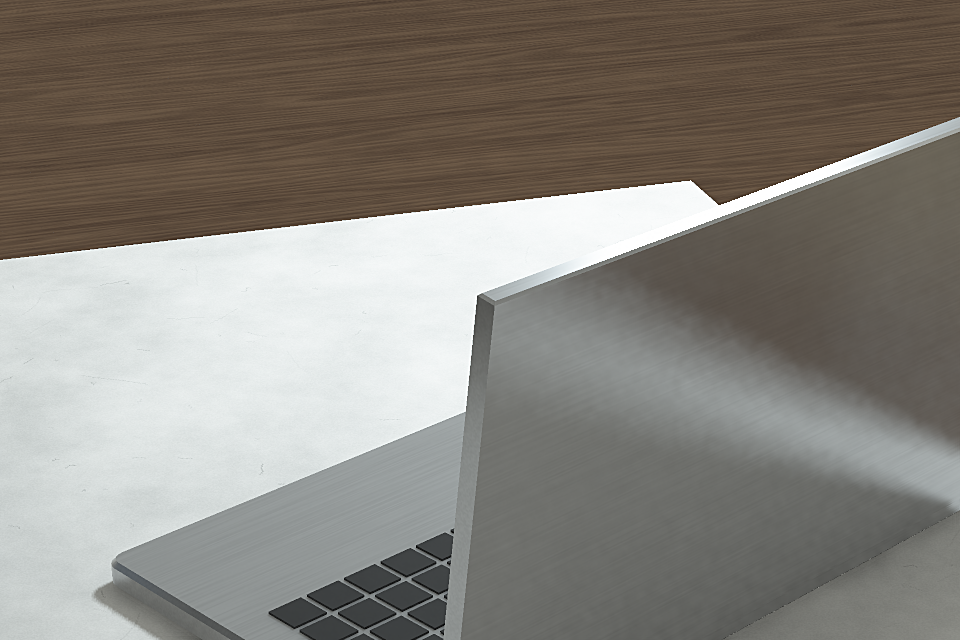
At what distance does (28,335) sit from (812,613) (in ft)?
1.510

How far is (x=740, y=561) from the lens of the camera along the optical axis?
88.1 cm

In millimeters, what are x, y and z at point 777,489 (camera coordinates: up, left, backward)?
(-64, -112, -877)

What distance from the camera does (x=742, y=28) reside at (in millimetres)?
4697

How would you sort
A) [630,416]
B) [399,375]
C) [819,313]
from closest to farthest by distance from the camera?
[630,416]
[819,313]
[399,375]

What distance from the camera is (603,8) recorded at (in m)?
4.848

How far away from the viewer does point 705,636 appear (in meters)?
0.888

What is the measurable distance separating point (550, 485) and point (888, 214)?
0.572 feet

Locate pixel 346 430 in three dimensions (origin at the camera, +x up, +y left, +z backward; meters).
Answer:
(-0.051, 0.062, -1.075)

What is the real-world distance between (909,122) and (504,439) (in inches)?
137.53

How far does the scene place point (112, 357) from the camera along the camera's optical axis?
3.790 feet

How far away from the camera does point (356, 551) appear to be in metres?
0.944

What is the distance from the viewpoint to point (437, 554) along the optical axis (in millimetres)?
939

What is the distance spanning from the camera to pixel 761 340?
826 millimetres

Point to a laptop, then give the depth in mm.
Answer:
(636, 438), 797 mm

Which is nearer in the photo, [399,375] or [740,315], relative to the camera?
[740,315]

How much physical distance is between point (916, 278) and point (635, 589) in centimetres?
16.4

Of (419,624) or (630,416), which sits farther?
(419,624)
